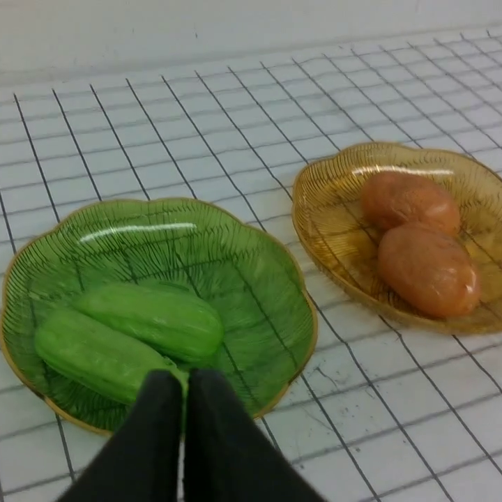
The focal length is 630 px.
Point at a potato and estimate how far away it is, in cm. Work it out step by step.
Position in the image: (424, 263)
Edge pixels: (384, 234), (476, 305)
Apparent span = √((476 - 384)² + (305 - 234)²) = 116 px
Actual span ≈ 9.3 cm
Depth = focal length × actual span / apparent span = 630 × 9.3 / 116 = 50.5 cm
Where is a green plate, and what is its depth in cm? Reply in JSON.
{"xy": [167, 239], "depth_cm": 57.6}
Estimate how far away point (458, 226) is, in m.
0.586
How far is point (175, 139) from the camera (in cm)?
72.6
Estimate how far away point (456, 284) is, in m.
0.506
